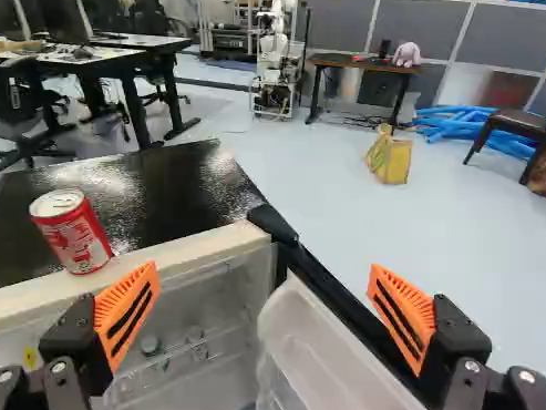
**Question:** how long is the thing, the red drink can
**Answer:** approximately 11.0 centimeters

**Question:** I need to know which of the red drink can and the yellow bag is farther from the camera.
**Answer:** the yellow bag

